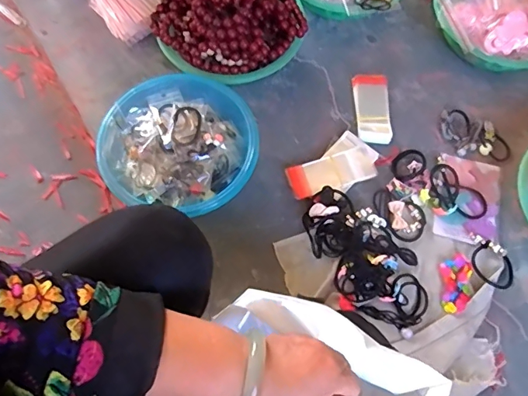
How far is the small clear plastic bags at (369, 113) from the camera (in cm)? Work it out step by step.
Edges: (368, 74), (375, 143)
True size ≈ 11.5 cm
Size in the image = sqrt((375 - 368)^2 + (143 - 74)^2) = 69 px
Focal length ≈ 460 px
Depth = focal length * true size / size in the image = 460 * 11.5 / 69 = 76.7 cm
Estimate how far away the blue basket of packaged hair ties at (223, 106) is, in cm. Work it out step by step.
Edges: (95, 145), (259, 145)
True size ≈ 24.2 cm
Size in the image = 259 - 95 = 164 px
Depth = focal length * true size / size in the image = 460 * 24.2 / 164 = 67.9 cm
